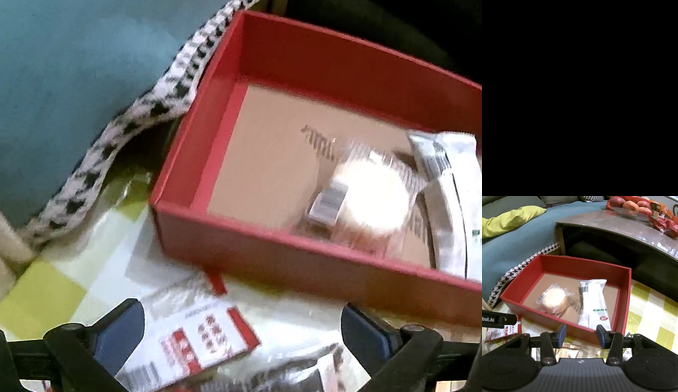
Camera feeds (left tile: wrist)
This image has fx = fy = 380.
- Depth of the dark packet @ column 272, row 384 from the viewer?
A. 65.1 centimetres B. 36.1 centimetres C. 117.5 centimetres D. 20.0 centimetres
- D
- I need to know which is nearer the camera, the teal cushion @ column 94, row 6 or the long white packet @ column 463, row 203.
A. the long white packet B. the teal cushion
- B
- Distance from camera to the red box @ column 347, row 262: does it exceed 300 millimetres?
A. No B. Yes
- A
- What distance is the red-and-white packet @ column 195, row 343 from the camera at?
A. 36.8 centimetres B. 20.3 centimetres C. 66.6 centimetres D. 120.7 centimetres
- B
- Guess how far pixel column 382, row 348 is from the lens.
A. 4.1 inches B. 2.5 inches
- A
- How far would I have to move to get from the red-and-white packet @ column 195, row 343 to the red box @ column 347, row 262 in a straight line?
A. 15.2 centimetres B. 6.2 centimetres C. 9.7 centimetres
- C
